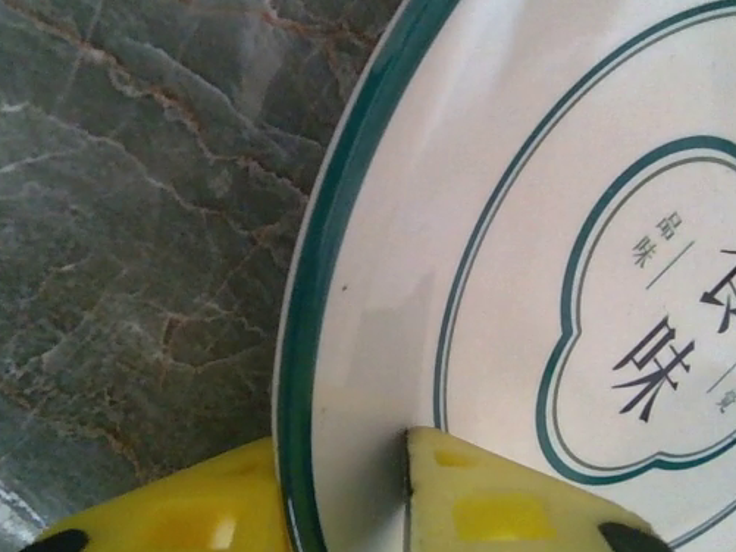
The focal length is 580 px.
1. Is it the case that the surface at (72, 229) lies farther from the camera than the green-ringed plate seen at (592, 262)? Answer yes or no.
no
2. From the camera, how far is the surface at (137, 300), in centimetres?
7.9 centimetres
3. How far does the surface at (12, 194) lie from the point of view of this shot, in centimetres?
6.9 centimetres
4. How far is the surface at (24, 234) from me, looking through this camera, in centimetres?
7.1 centimetres
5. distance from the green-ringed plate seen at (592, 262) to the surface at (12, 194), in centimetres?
8.6 centimetres
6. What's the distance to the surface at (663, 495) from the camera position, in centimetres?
12.5 centimetres
